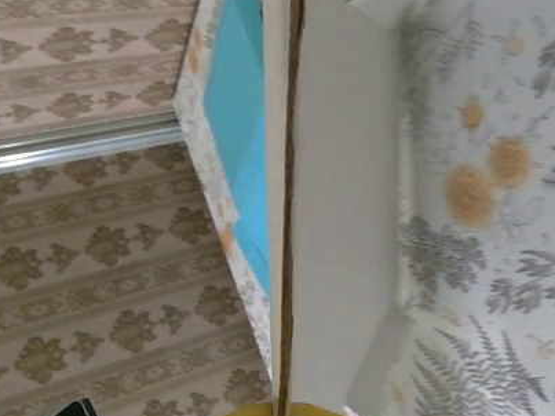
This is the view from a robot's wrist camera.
Which one is closer up, the surface at (510,86) or the surface at (35,137)?
the surface at (510,86)

How far is the surface at (546,165) from me, looking through this camera?
Around 0.291 meters.

How far from the camera would you say the surface at (171,154) is?
Its depth is about 0.946 meters.

How much is the distance from the surface at (35,137) to the surface at (546,165)?
Approximately 0.772 meters.

Give the depth of the surface at (486,331) relative to the camera.
0.358 meters from the camera.

How far is the surface at (510,86) from the surface at (171,154)?
Best guess: 0.718 meters.

I need to know: is the surface at (535,334) over 0.19 meters from the camera? Write 1 for yes and 0 for no.
1

What depth does the camera see the surface at (521,233) at?
That's 0.316 meters.

